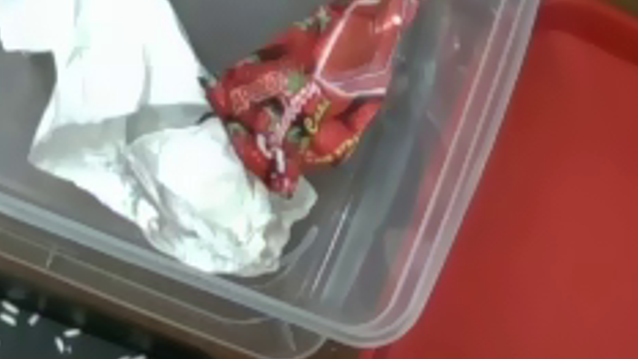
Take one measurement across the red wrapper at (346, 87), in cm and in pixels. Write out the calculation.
True size ≈ 5.0 cm
Edge pixels: (305, 24), (371, 124)
Apparent size = sqrt((371 - 305)^2 + (124 - 24)^2) = 120 px
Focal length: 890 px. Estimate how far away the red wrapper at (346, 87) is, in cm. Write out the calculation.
Depth = focal length * true size / apparent size = 890 * 5.0 / 120 = 37.1 cm
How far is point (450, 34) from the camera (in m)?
0.378
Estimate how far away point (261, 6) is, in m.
0.380
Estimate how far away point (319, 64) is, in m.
0.362
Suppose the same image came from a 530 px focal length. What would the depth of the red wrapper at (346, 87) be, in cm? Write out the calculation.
Depth = focal length * true size / apparent size = 530 * 5.0 / 120 = 22.1 cm
